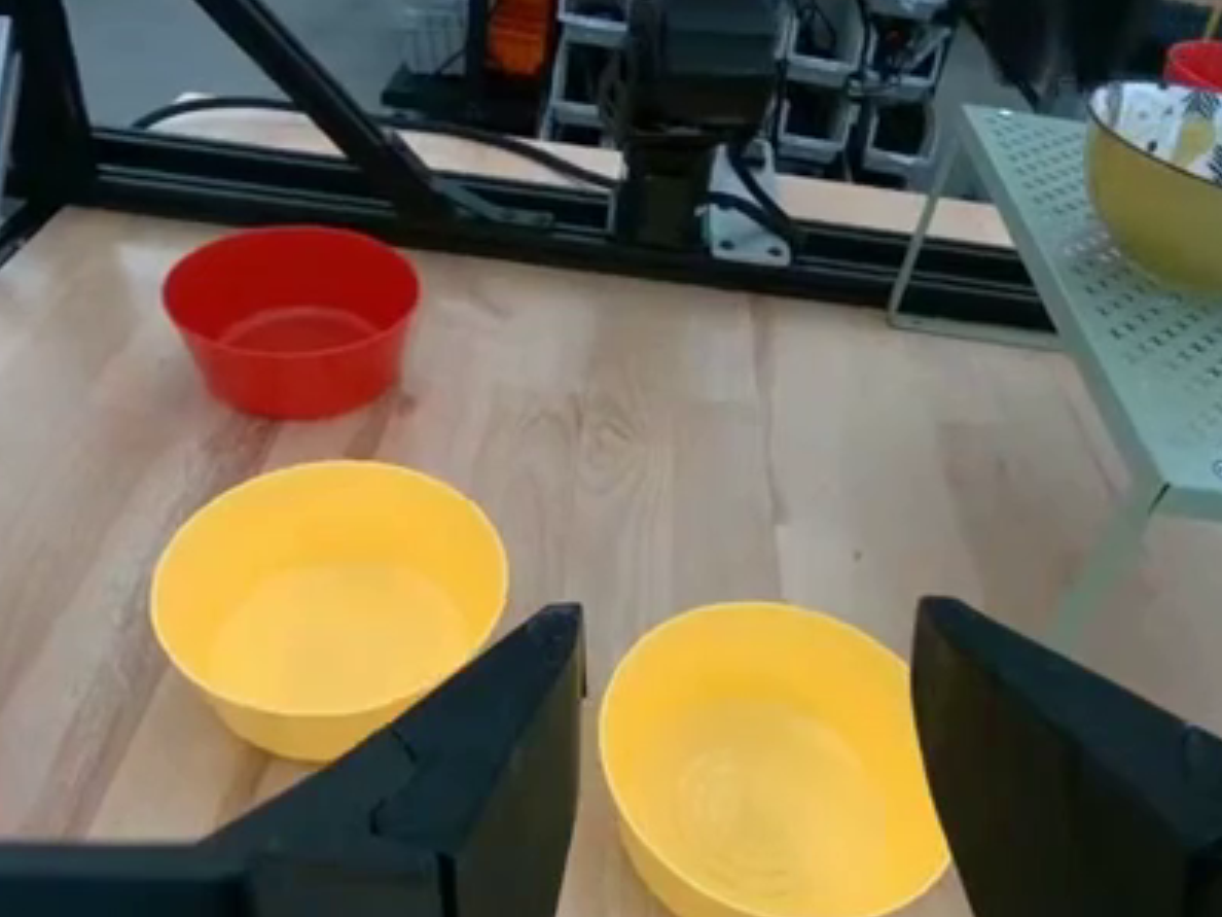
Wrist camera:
Measured side to side, is the red mini bowl located at (291, 297) larger than 0.07 m? Write 1 for yes and 0 for no.
1
I'd like to know which is nearer the camera: the red mini bowl located at (291, 297) or the yellow bowl located at (334, 572). Reply in plain English.
That's the yellow bowl.
